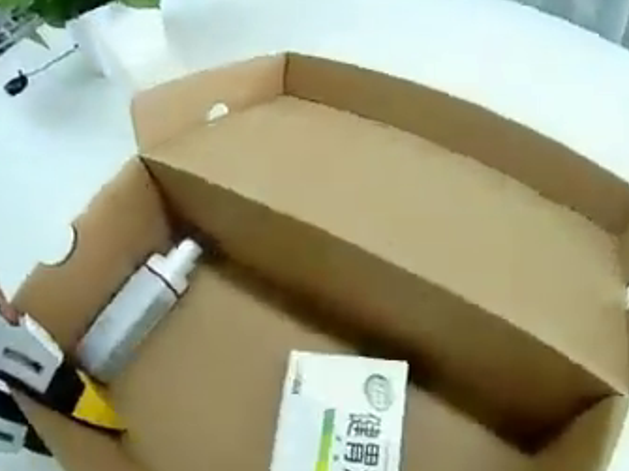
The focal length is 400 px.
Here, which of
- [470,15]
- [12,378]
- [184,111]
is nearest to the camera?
[12,378]

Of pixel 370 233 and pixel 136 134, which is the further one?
pixel 136 134

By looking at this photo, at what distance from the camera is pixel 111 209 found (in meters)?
0.225

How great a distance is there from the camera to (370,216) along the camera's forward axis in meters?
0.195

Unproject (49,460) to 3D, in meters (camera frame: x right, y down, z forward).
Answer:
(-0.191, 0.147, 0.199)

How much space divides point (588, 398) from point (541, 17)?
801 mm

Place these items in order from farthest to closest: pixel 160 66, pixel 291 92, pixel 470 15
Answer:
pixel 470 15 → pixel 160 66 → pixel 291 92

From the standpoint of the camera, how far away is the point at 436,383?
0.695ft

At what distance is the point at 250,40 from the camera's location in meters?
0.540

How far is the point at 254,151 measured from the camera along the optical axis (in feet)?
0.783

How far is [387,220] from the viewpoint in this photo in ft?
0.638

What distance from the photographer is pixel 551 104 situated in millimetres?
408

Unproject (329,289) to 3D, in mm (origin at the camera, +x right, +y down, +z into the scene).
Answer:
(8, 30, 218)

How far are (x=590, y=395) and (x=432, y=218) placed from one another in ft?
0.393

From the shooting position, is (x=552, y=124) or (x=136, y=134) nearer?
(x=136, y=134)

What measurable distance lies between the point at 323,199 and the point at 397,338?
8.5cm

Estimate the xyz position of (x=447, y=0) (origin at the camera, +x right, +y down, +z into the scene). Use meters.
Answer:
(0.247, -0.469, 0.642)

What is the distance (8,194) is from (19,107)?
0.298 metres

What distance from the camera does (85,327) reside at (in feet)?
0.738

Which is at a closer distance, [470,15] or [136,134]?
[136,134]

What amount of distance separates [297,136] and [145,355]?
0.180 m

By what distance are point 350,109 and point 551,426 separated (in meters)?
0.265

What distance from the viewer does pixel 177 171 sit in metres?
0.220
